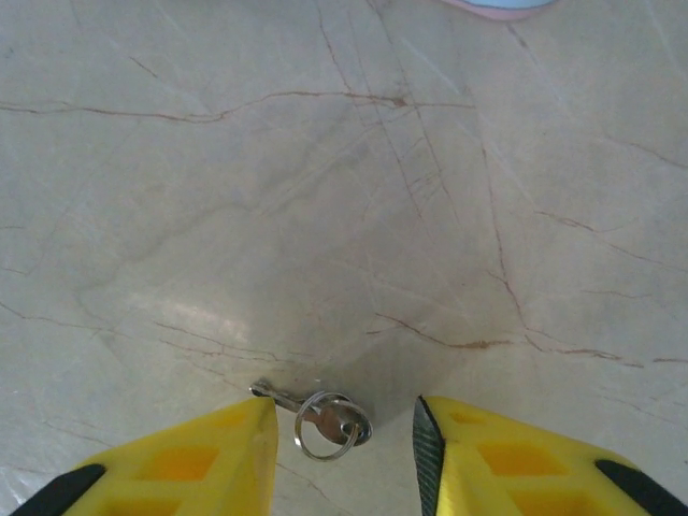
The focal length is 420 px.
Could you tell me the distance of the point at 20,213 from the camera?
99mm

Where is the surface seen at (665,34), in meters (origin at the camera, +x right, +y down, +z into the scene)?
(0.057, -0.039, 0.073)

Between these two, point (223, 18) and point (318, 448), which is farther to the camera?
point (318, 448)

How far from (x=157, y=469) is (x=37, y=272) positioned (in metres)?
0.064

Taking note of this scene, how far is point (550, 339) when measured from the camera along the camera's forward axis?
9.0 cm

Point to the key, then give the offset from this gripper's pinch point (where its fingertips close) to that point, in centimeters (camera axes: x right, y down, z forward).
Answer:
[323,414], offset (-0.5, 0.2, 0.8)

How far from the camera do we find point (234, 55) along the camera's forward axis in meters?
0.083

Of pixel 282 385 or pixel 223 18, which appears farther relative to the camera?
pixel 282 385

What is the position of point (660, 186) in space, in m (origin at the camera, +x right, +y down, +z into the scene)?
(0.061, -0.014, 0.079)

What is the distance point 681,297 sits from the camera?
84mm

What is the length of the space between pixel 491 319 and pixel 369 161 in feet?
0.140

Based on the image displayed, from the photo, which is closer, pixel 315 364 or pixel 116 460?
pixel 116 460

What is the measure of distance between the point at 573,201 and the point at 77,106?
10.4 cm

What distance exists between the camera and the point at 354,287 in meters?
0.093

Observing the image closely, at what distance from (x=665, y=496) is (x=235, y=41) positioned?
0.102 metres

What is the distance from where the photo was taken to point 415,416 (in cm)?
8.9

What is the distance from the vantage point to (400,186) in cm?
8.6

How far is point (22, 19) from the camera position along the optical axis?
0.087m
